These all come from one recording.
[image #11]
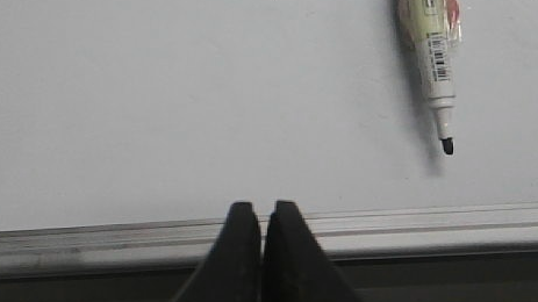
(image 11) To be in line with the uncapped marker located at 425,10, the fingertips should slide 8.1 cm to the right.
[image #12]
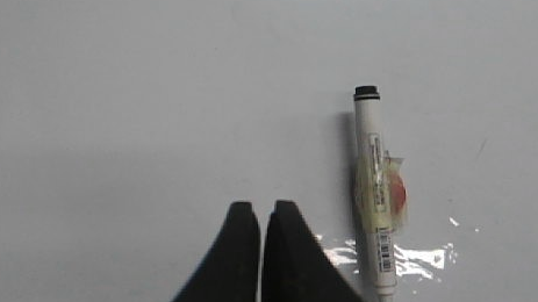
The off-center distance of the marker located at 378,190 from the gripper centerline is 6.8 cm to the right.
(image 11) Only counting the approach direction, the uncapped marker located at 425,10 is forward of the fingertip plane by 17.1 cm.
